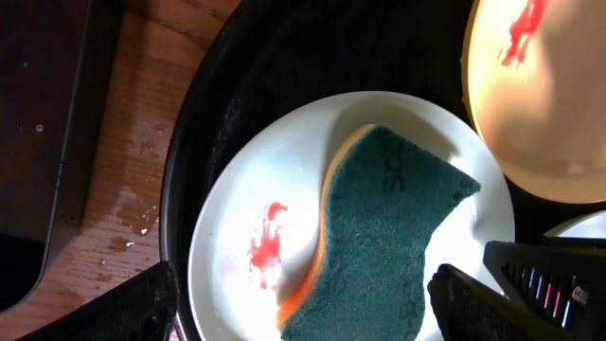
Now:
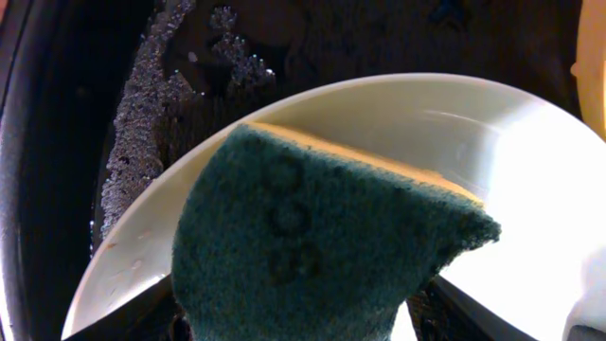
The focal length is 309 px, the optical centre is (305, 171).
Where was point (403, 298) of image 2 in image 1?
moved
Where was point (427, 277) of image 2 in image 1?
on the gripper
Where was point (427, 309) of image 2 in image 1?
on the gripper
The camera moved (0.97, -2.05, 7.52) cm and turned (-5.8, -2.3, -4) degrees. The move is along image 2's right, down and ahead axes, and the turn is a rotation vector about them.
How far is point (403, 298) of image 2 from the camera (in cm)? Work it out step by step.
In image 1: it moved, so can't triangulate
Estimated depth: about 7.2 cm
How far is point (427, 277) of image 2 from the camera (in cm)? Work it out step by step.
In image 1: it moves with the camera, so can't triangulate
Estimated depth: about 7.0 cm
